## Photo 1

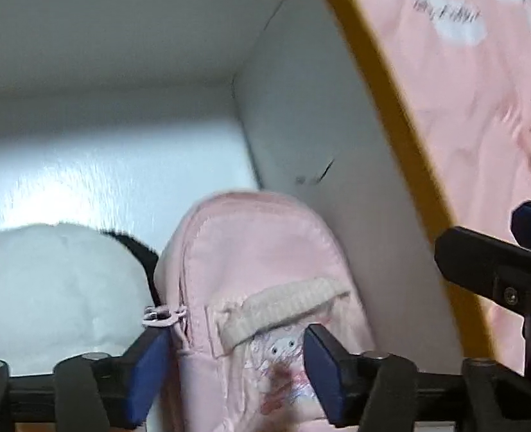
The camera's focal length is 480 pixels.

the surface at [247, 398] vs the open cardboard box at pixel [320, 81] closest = surface at [247, 398]
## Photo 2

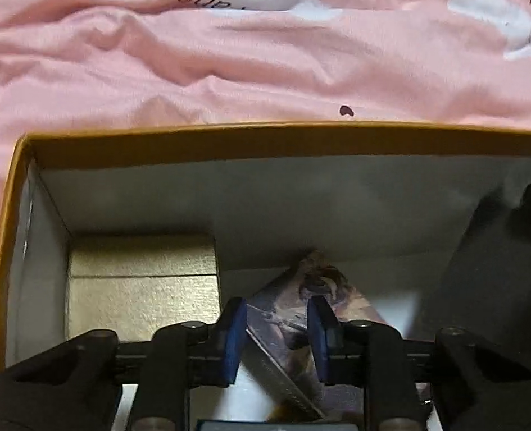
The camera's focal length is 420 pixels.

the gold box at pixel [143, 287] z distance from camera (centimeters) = 14.8
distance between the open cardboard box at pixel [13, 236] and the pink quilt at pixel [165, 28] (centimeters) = 23.4
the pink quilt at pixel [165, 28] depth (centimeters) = 28.4
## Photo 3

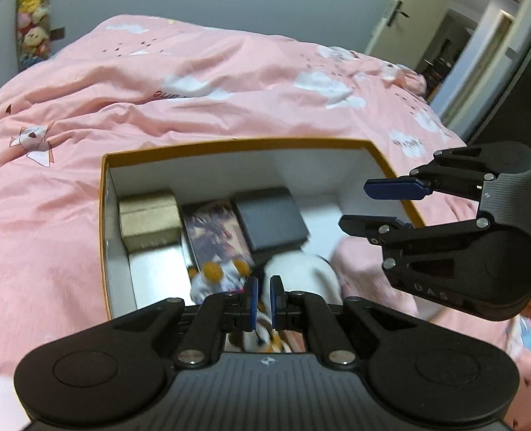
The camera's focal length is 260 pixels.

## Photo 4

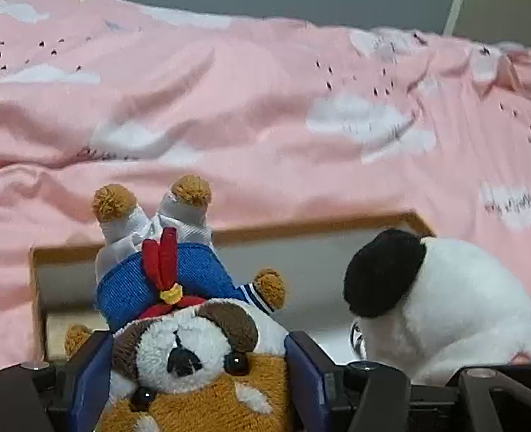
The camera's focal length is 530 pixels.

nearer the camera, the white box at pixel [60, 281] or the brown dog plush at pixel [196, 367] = brown dog plush
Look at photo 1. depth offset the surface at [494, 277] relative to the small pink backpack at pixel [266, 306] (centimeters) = -4.5
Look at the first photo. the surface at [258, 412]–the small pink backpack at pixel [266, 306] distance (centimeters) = 3.9
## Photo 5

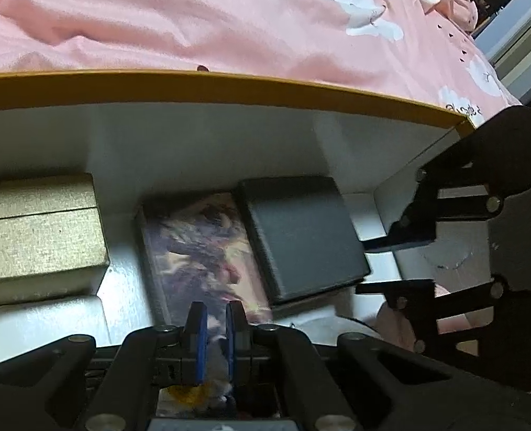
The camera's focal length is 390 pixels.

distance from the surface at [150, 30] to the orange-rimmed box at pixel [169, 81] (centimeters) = 19.7
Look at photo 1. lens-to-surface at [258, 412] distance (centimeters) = 16.0
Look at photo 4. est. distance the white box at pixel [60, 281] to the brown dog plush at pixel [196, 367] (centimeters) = 24.1
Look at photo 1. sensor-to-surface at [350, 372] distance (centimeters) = 10.6
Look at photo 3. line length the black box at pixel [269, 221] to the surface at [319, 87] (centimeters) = 47.2
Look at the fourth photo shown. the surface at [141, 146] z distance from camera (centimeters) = 58.3
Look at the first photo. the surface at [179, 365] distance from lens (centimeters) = 16.1
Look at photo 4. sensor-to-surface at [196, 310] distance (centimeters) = 13.7
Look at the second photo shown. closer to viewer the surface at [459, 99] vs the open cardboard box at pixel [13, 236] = open cardboard box at pixel [13, 236]
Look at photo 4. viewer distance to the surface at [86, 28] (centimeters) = 89.6
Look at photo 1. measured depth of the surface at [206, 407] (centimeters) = 15.6
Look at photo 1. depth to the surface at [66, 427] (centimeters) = 6.9
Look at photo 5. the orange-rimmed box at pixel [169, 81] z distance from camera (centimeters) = 12.5
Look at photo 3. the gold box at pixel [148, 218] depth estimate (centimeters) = 21.8
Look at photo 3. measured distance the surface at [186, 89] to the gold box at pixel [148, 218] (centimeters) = 28.7
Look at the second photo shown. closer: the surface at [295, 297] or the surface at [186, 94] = surface at [295, 297]
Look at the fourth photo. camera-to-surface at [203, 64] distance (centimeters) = 68.1
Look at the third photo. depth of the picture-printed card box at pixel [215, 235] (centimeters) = 26.7
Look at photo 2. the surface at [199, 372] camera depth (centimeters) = 9.8
